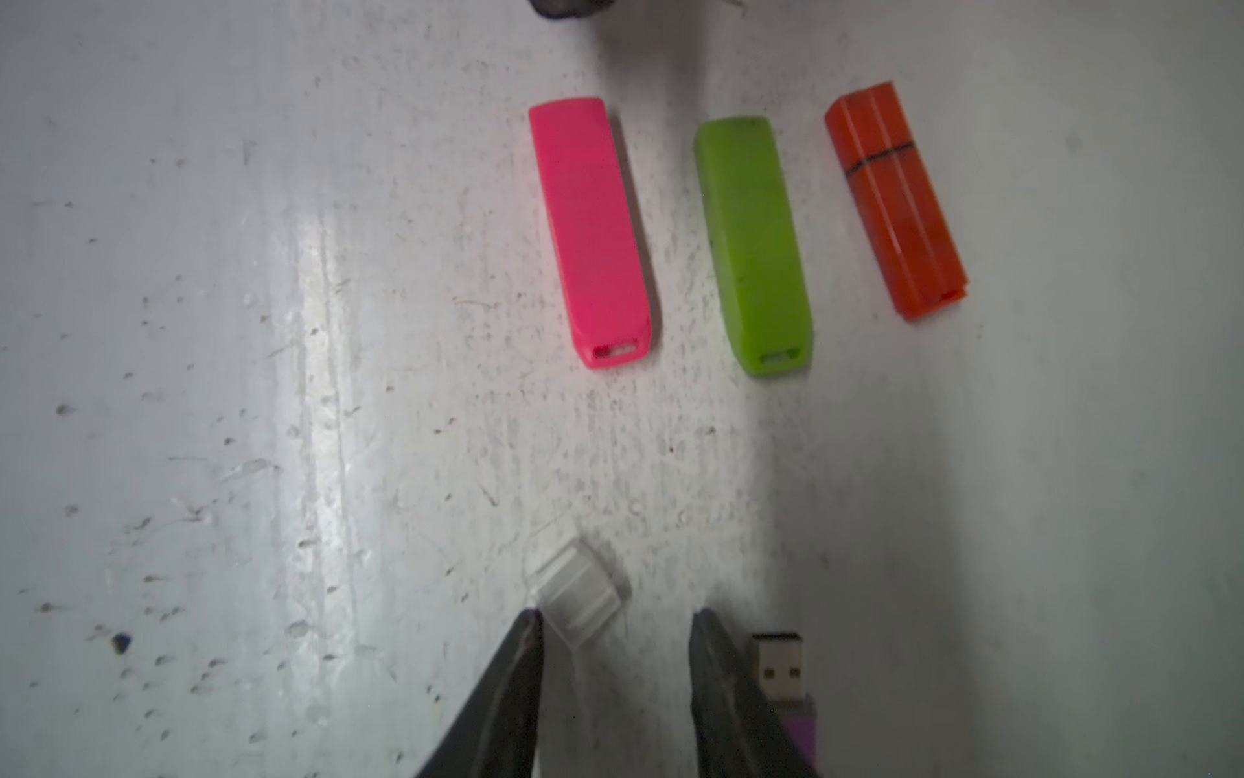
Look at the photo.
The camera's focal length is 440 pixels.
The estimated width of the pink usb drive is 0.018 m.
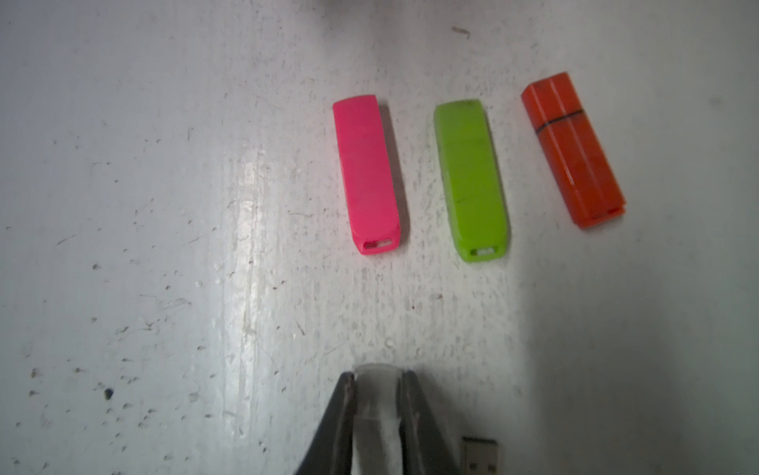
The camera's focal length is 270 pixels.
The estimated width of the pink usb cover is 0.017 m.
